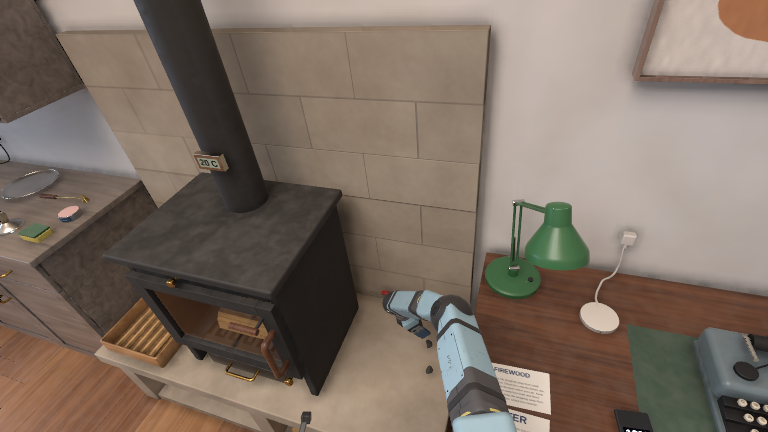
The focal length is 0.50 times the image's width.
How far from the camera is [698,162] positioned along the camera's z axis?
972mm

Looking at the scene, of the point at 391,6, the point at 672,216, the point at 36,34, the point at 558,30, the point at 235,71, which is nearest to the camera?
the point at 558,30

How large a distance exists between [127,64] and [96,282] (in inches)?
36.04

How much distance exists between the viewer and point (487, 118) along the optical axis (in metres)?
1.08

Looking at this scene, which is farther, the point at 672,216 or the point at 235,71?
the point at 235,71

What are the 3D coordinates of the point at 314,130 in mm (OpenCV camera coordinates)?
(-219, -270, 1235)

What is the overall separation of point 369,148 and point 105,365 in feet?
6.31

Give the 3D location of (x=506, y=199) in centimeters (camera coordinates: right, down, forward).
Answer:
(38.2, -5.2, 122.3)

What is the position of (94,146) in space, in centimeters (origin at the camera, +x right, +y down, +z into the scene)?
(-128.9, -31.0, 174.4)

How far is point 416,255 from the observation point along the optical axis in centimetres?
145.0

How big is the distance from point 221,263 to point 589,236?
1090mm

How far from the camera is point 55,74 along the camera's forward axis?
1393 millimetres

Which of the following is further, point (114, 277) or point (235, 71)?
point (114, 277)

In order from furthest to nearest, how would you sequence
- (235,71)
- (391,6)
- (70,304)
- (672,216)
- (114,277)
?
1. (114,277)
2. (70,304)
3. (235,71)
4. (672,216)
5. (391,6)

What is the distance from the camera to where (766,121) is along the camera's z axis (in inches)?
34.33

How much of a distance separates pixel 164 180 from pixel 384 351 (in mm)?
1158

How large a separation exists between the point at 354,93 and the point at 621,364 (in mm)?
1013

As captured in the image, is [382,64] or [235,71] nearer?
[382,64]

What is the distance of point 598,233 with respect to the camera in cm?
119.4

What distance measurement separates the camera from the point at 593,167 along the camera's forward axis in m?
1.07

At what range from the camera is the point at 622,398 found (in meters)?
0.95

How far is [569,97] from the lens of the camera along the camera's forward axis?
97.3 cm

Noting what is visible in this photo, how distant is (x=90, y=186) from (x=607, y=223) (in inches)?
81.39
